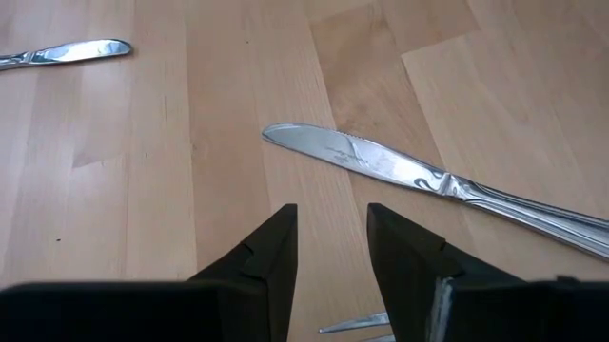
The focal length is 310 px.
Query: An instruction says 'move ___ from the silver table knife located at (70,52) to reach the shiny handle located at (576,228)' in the camera's view. Which word would make it wrong, left or right?
Result: Left
Query: Camera's view: is rightward or leftward the way to push the silver table knife located at (70,52) so it ends up touching the shiny handle located at (576,228)?
Result: Rightward
Query: Using a depth slice that isolates whichever of the shiny handle located at (576,228) and the silver table knife located at (70,52) is nearer, would the slice contain the silver table knife located at (70,52)?
Result: No
